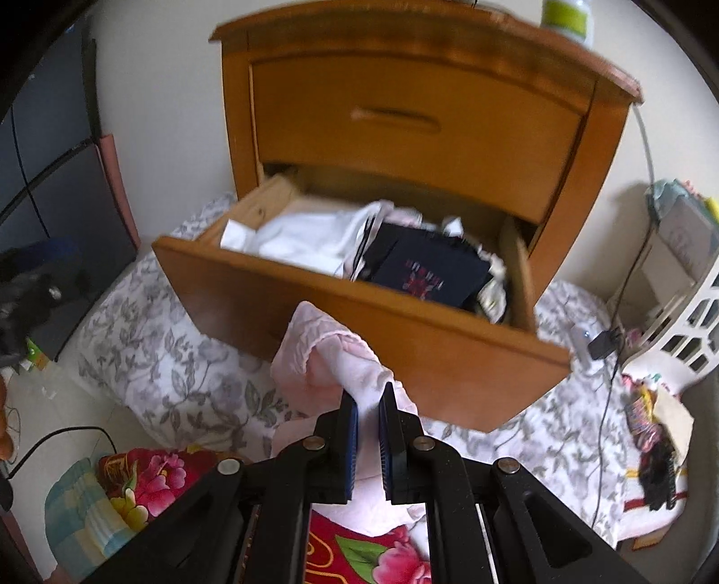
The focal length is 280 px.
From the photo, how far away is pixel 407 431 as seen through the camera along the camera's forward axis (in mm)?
81

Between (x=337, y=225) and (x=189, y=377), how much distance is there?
1.157 feet

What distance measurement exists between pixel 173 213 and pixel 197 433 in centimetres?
113.5

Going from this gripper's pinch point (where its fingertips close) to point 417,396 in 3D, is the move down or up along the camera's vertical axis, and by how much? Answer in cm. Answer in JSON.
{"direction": "down", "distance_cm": 3.6}

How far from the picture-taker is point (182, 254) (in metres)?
0.201

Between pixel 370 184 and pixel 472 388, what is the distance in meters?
0.355

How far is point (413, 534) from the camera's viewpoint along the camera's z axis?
0.277m

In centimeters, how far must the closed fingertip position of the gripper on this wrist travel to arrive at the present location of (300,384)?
3.7

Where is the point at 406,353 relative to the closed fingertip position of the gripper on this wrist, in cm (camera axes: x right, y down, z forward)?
(2.9, -1.0, 6.7)

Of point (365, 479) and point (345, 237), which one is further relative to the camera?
point (345, 237)

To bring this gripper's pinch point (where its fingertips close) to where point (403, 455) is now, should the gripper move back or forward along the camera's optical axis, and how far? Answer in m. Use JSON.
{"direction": "back", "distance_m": 0.062}

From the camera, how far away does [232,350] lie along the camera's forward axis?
43.6 cm

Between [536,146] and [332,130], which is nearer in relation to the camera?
[536,146]

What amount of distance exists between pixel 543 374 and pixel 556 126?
237mm

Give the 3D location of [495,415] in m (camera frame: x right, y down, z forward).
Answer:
(0.121, 0.091, 0.222)

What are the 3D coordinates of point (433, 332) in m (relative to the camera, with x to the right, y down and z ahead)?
(0.044, 0.010, 0.169)

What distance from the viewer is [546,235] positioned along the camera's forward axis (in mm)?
258

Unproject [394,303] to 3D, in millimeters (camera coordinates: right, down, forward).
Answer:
(19, -8, 171)

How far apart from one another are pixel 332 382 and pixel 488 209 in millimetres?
379

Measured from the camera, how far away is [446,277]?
24.9 centimetres

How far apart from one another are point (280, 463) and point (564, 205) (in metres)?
0.330

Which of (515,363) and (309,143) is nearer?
(515,363)

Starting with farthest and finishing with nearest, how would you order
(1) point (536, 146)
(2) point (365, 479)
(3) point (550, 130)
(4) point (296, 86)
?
(4) point (296, 86), (1) point (536, 146), (3) point (550, 130), (2) point (365, 479)

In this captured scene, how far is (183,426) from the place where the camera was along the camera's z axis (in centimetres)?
33.9

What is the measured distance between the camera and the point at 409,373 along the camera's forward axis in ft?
0.701

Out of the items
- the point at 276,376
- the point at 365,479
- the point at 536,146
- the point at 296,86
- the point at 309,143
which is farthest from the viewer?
the point at 309,143

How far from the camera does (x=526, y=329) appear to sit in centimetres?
21.6
